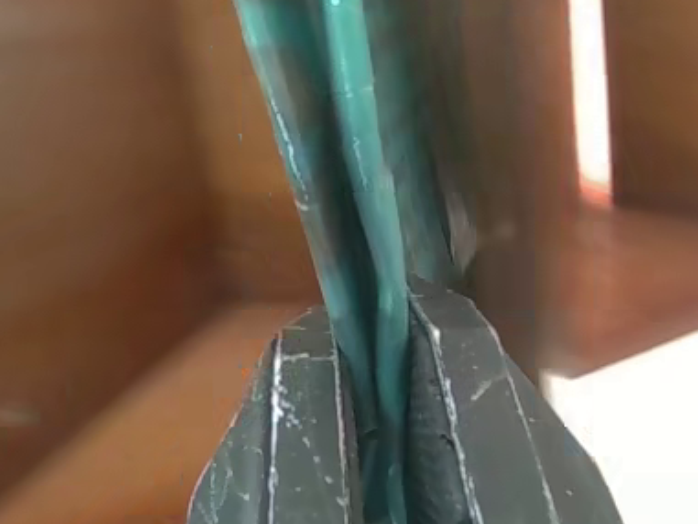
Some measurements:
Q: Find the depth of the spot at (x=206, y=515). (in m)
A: Approximately 0.064 m.
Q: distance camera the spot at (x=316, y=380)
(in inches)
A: Maybe 2.9 in.
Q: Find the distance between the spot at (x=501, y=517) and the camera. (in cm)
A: It's roughly 6.3 cm from the lens.
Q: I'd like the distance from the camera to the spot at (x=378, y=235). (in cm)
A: 7.8 cm, roughly.
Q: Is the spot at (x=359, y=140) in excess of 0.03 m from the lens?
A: Yes
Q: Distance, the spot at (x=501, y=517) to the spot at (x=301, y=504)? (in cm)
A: They're about 1.7 cm apart.
